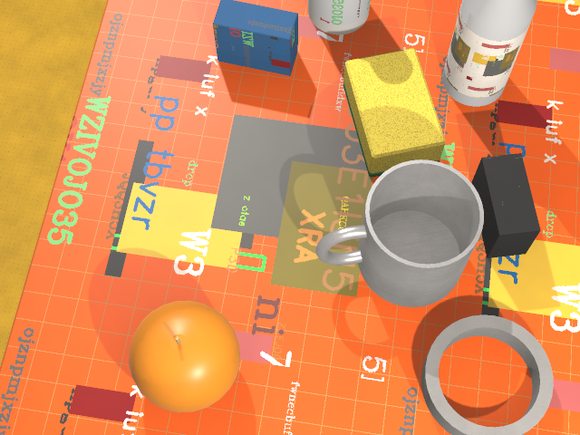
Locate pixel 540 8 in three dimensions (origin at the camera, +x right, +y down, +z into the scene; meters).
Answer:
(0.233, -0.194, 0.841)

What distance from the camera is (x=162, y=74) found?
0.815 metres

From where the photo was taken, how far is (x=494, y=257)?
743 mm

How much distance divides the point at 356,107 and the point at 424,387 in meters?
0.239

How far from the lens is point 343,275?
29.04 inches

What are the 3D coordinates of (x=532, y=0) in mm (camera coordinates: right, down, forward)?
(185, -166, 690)

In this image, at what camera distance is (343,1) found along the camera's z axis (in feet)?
2.577

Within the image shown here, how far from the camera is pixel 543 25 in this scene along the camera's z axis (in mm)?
833

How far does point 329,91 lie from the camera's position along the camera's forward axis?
0.807 metres

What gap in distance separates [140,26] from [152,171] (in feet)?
0.495

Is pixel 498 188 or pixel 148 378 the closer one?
pixel 148 378

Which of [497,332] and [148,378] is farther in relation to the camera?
[497,332]

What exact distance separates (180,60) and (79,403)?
31.8cm

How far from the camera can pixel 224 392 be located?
662 millimetres

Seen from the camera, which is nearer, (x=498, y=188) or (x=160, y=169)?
(x=498, y=188)

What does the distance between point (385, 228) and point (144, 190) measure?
206 mm

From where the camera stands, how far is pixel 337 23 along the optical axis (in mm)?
814
